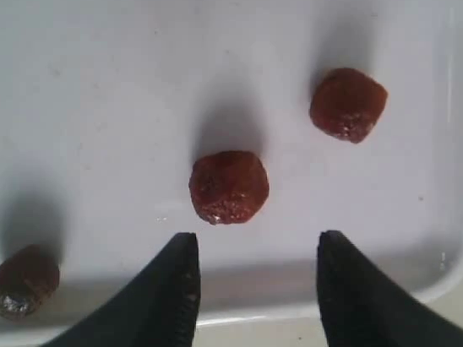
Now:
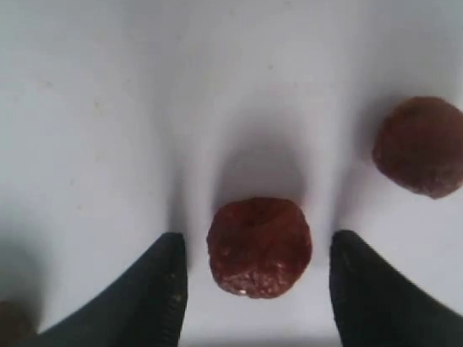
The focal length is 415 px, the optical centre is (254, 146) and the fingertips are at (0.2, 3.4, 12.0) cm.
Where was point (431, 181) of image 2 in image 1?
[349, 129]
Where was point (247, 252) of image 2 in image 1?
[219, 186]
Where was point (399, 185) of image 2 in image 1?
[327, 134]
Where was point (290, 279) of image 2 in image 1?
[253, 208]
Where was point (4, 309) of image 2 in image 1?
[33, 248]
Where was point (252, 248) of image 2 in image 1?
[222, 183]
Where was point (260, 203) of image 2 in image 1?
[229, 155]
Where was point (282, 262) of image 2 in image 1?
[245, 193]
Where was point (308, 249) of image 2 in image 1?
[266, 187]
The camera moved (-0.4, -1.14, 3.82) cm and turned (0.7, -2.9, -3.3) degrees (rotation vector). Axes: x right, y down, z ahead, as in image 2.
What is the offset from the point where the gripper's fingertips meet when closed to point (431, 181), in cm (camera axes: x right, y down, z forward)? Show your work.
Same point in image 1: (349, 129)
Lens distortion: small
Corrected for the turn = (349, 129) rotated by (-0.7, 2.9, 3.3) degrees = (372, 140)
Parallax in x = 372 - 431 = -59 px
Pixels from centre = 372 - 254 = 118 px
Depth = (focal length * move right - pixels from centre * move ahead) / parallax = (415 * (-0.4) - 118 * 3.82) / (-59) = (-166 - 450.76) / (-59) = -616.76 / (-59) = 10.5 cm
Right of the camera = (x - centre x) * depth / focal length = (431 - 254) * 10.5 / 415 = 4.5 cm
Down from the camera = (y - centre y) * depth / focal length = (181 - 146) * 10.5 / 415 = 0.9 cm
Offset = (right, down, depth) - fingertips = (4.5, 0.9, 10.5) - (0.2, 3.4, 12.0) = (4.3, -2.5, -1.5) cm
Would closing now pinch that exact spot? no
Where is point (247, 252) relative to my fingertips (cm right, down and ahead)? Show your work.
Same point in image 1: (219, 186)
Lens distortion: small
Corrected for the turn = (219, 186) rotated by (-0.7, 2.9, 3.3) degrees = (238, 190)
Parallax in y = 190 - 252 = -62 px
Pixels from centre = 190 - 146 = 44 px
Depth = (focal length * move down - pixels from centre * move ahead) / parallax = (415 * (-1.14) - 44 * 3.82) / (-62) = (-473.1 - 168.08) / (-62) = -641.18 / (-62) = 10.3 cm
Right of the camera = (x - centre x) * depth / focal length = (247 - 254) * 10.3 / 415 = -0.2 cm
Down from the camera = (y - centre y) * depth / focal length = (252 - 146) * 10.3 / 415 = 2.6 cm
Offset = (right, down, depth) - fingertips = (-0.2, 2.6, 10.3) - (0.2, 3.4, 12.0) = (-0.4, -0.8, -1.7) cm
Would closing now pinch that exact spot? maybe
